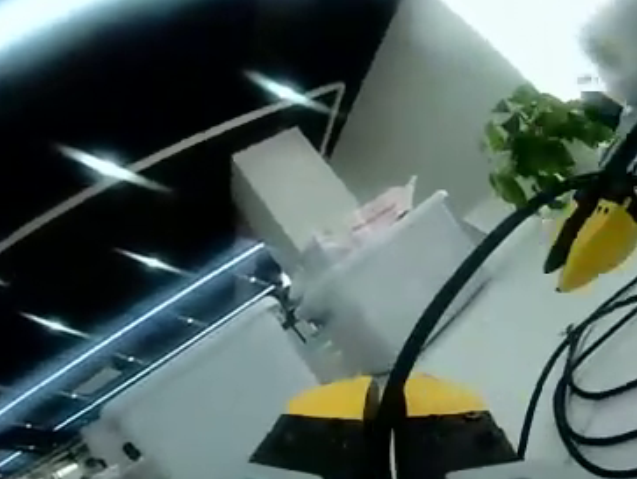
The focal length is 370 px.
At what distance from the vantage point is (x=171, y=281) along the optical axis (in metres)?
4.721

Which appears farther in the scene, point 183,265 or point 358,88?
point 183,265

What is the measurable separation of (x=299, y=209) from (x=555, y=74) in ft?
7.398

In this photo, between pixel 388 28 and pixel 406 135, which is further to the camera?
pixel 406 135

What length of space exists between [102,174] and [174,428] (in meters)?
2.597

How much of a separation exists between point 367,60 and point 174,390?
11.332 ft

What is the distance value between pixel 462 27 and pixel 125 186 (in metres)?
3.134

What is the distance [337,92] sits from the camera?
11.448 feet

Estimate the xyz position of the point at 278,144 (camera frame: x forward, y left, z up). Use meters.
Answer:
(3.375, 0.392, 0.870)

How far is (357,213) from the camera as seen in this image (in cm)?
83.7

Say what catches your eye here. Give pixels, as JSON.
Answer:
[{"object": "thin black cable", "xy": [444, 302]}]

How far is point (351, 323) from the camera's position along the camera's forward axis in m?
0.726

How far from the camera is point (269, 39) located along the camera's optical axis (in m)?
2.533

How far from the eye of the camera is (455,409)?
0.283 feet

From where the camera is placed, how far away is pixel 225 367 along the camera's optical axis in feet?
2.074

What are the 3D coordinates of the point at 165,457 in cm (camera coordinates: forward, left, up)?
(55.0, 29.4, -39.6)

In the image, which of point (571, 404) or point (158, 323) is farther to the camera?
point (158, 323)

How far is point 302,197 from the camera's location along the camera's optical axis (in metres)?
3.166
